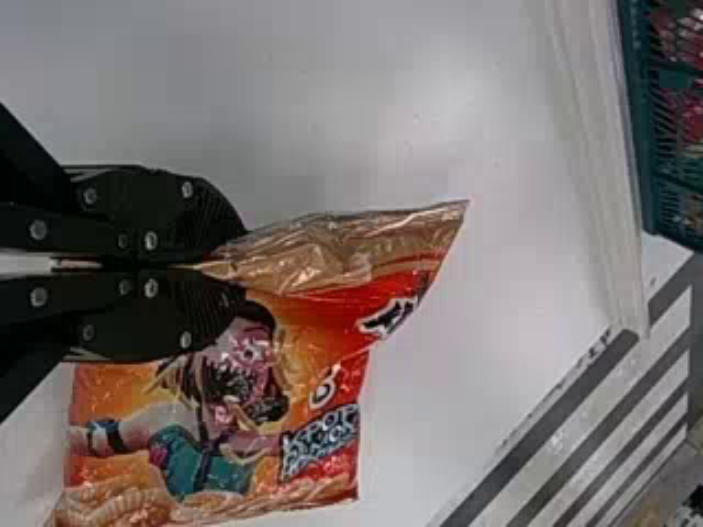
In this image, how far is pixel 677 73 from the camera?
0.303m

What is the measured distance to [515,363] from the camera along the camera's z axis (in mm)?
458

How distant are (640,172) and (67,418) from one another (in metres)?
0.460

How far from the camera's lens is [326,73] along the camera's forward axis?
22.8cm

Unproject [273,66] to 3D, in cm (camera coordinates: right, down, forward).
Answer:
(-3.4, -8.7, 21.5)

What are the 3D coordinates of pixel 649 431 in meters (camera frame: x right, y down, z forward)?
(2.609, 1.477, 3.943)

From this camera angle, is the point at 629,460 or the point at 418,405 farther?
the point at 629,460

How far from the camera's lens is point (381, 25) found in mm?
229

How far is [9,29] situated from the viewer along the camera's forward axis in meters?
0.168

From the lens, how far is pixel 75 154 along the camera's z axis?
194mm

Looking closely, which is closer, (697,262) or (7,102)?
(7,102)

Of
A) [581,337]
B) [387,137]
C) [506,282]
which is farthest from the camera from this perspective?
[581,337]

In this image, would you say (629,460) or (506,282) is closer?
(506,282)

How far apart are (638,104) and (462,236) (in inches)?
7.12

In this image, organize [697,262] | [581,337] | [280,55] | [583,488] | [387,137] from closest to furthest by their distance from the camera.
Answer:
[280,55]
[387,137]
[581,337]
[697,262]
[583,488]

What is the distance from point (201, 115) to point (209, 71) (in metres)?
0.019

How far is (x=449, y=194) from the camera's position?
0.306 m

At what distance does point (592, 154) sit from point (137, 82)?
30.0 cm

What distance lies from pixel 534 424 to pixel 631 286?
2352mm

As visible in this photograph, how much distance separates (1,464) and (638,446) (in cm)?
484.4

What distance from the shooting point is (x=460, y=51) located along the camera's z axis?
25.7 centimetres

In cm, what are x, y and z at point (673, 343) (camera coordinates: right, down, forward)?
(224.7, 56.2, 312.6)

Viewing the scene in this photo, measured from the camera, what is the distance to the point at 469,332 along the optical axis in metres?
0.392
